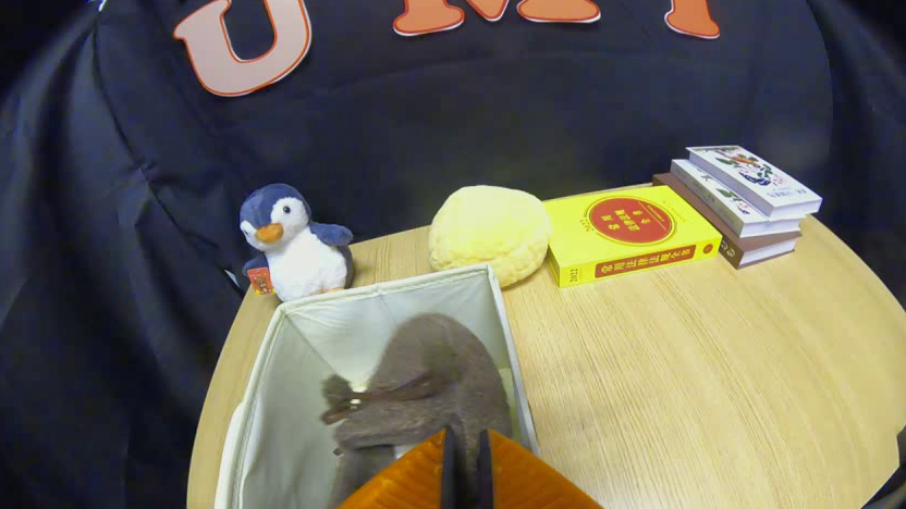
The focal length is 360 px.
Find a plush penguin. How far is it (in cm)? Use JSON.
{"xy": [295, 245], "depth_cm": 43.9}
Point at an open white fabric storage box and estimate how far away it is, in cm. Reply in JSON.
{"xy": [282, 407], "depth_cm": 23.4}
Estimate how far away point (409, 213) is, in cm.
71.6
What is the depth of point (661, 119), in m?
0.574
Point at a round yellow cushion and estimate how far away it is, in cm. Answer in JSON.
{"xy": [489, 231], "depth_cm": 41.5}
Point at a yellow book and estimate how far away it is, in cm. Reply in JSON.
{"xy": [627, 232], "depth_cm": 47.1}
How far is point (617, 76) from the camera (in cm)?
51.0
